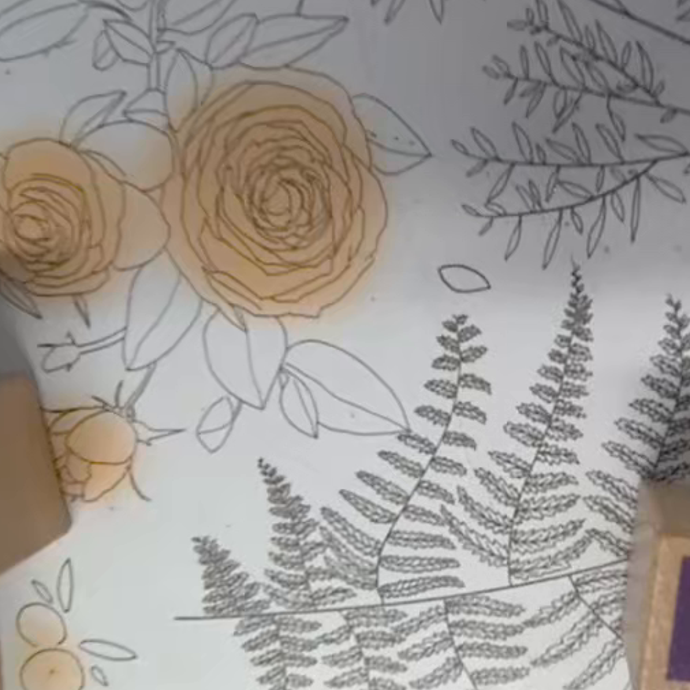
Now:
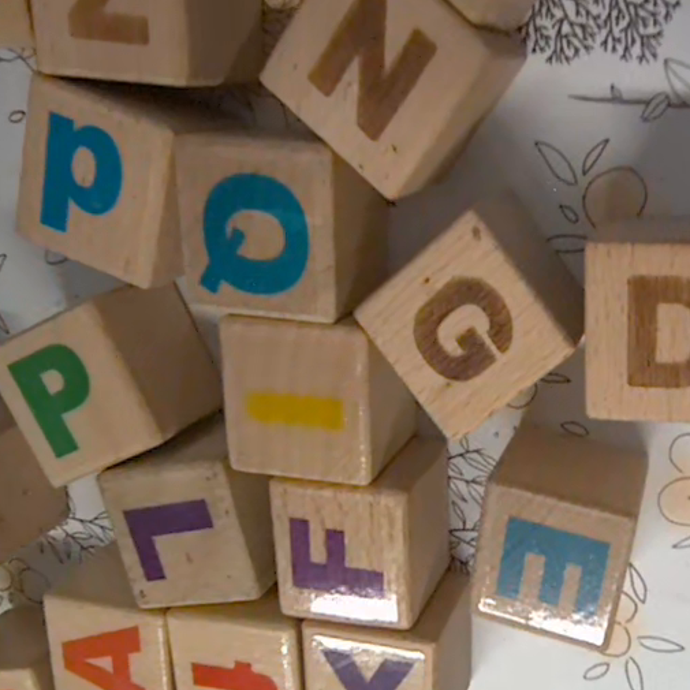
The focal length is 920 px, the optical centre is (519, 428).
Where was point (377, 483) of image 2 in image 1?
out of view
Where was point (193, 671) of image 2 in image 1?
out of view
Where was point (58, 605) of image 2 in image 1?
out of view
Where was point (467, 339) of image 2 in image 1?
out of view
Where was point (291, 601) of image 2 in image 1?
out of view
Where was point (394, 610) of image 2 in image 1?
out of view
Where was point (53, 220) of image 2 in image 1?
out of view
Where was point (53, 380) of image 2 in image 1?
out of view
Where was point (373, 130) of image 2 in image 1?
out of view
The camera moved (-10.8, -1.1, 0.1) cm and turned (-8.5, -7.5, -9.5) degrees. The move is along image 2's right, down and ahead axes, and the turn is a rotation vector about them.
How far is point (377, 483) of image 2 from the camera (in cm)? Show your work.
In image 1: out of view, so can't triangulate
Depth ≈ 17.9 cm
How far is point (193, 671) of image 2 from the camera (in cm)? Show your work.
In image 1: out of view, so can't triangulate
Depth ≈ 19.8 cm
